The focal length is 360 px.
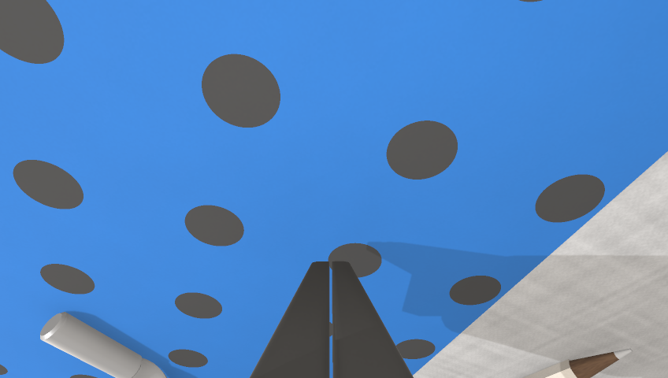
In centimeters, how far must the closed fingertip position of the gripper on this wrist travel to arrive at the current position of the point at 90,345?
11.9

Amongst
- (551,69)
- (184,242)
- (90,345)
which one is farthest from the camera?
(90,345)

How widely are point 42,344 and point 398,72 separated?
202 mm

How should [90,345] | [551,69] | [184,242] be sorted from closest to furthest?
1. [551,69]
2. [184,242]
3. [90,345]

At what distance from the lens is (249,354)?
17.1 centimetres

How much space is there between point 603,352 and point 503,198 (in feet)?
0.389

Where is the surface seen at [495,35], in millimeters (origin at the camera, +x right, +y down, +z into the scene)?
(35, -33, 77)

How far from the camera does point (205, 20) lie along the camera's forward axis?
7.6 centimetres

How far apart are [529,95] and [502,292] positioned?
0.081 metres

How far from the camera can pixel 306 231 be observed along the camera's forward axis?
11.7cm

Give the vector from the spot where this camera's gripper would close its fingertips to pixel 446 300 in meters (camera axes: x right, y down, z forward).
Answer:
(0.045, 0.021, 0.034)

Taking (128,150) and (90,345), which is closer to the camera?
(128,150)

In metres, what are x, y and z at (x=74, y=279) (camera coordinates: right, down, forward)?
(-0.098, 0.034, 0.136)

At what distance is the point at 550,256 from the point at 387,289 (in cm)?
5.7

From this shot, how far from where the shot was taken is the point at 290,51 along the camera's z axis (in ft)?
0.263

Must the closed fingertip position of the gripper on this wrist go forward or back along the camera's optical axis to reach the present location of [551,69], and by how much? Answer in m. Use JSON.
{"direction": "back", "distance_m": 0.025}

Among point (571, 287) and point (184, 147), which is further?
point (571, 287)

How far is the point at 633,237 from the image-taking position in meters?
0.116

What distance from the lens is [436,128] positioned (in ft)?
0.301

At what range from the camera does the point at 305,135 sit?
94mm

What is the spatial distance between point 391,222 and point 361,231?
1.1cm

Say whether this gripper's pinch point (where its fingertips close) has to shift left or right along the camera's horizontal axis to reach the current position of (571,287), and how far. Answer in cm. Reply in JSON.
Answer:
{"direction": "right", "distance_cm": 9.0}

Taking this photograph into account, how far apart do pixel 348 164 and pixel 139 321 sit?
0.399 feet

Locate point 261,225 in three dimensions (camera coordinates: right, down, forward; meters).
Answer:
(-0.024, 0.012, 0.115)

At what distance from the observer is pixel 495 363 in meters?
0.173

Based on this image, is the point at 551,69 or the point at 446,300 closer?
the point at 551,69

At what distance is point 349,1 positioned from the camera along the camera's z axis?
0.073 metres
